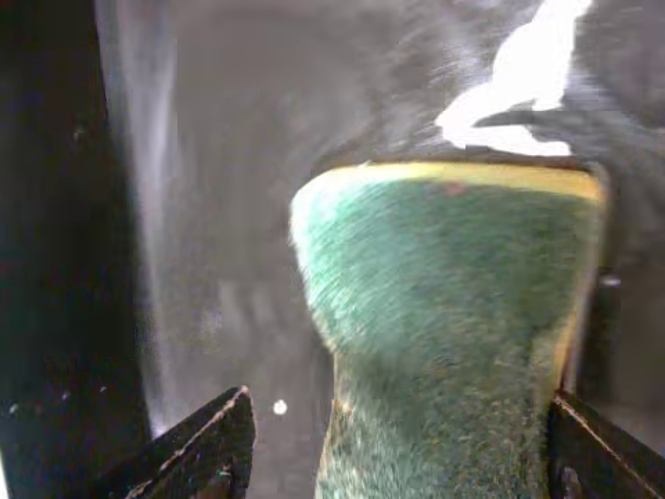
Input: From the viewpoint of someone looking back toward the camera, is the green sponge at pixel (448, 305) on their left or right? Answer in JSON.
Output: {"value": "left"}
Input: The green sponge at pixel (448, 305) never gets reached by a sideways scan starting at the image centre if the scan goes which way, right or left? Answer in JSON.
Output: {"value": "left"}
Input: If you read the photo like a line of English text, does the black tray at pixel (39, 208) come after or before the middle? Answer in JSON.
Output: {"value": "before"}
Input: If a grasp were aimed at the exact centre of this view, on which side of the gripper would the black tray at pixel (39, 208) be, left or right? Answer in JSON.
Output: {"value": "left"}
